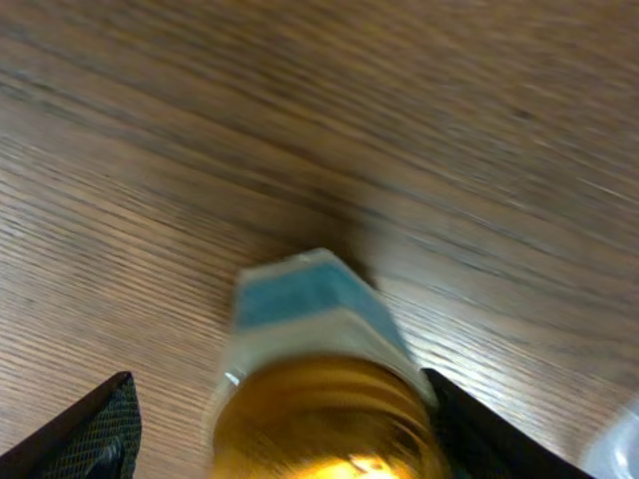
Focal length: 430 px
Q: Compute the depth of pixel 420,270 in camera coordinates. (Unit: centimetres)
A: ~11.7 cm
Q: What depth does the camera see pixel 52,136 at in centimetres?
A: ~9.5 cm
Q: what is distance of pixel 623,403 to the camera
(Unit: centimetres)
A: ~14.0 cm
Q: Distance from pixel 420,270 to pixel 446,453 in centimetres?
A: ~4.9 cm
